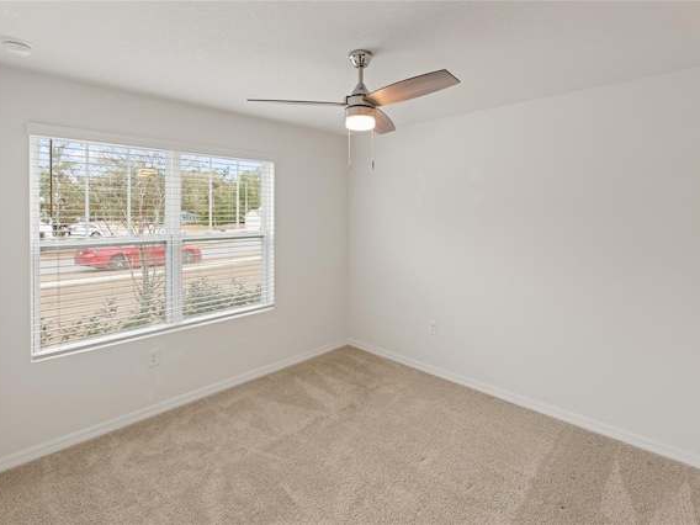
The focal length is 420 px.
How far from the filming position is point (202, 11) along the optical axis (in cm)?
177

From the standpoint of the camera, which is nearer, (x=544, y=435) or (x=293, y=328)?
(x=544, y=435)

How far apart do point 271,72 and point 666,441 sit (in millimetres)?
3317

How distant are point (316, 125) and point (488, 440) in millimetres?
2975

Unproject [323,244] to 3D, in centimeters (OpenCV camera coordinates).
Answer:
(-27, -19, 433)

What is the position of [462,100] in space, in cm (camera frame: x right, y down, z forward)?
(83, -119, 305)

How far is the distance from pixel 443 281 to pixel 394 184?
3.46ft

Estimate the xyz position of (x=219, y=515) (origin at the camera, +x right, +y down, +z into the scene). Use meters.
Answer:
(-0.65, 1.27, 2.10)

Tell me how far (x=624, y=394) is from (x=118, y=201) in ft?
12.1

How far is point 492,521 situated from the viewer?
2.05 meters

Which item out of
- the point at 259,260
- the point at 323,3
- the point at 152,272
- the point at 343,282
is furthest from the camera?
the point at 343,282

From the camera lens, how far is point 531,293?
10.4 ft

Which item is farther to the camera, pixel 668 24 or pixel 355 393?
pixel 355 393

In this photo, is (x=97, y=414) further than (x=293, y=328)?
No

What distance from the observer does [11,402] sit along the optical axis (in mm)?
2514

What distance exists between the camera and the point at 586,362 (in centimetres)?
291

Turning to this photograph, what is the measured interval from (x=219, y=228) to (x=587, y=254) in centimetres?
284

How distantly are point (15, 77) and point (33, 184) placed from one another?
61 centimetres

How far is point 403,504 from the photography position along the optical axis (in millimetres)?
2170

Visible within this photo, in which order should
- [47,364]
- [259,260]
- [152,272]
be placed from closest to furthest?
[47,364]
[152,272]
[259,260]

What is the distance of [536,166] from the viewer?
10.0 ft

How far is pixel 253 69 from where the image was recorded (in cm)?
242

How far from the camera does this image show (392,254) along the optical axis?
414 centimetres
